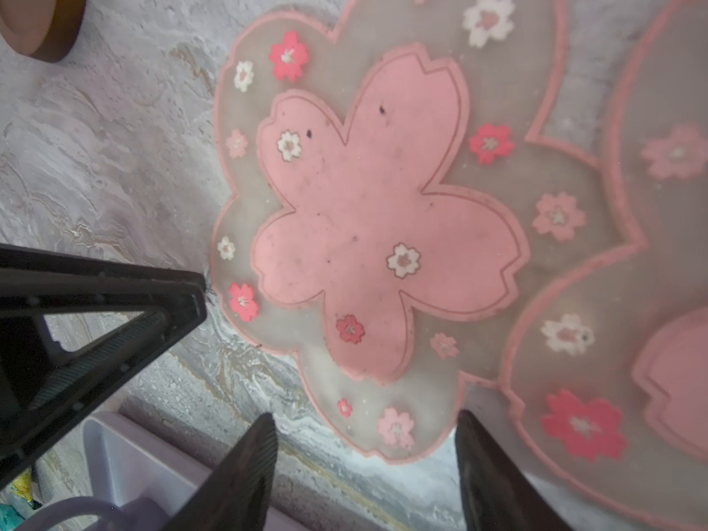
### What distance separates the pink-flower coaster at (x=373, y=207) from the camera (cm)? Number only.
9.7

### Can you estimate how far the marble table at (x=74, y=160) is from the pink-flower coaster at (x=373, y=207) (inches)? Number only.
8.4

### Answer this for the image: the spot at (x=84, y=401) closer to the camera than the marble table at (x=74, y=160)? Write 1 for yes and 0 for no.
1

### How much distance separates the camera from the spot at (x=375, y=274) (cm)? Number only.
10.1

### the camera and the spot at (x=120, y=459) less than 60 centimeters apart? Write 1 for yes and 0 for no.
1

